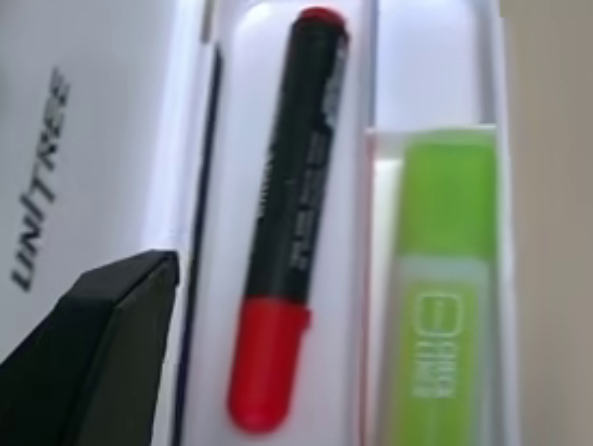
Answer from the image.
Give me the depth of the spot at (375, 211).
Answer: About 235 mm.
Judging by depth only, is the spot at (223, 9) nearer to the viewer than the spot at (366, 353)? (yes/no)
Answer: No.
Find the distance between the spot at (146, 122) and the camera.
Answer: About 236 mm.
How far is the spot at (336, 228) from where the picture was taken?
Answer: About 234 mm.
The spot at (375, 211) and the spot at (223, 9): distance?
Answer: About 82 mm.
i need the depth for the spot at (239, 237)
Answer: About 237 mm.
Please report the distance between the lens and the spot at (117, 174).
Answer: About 222 mm.
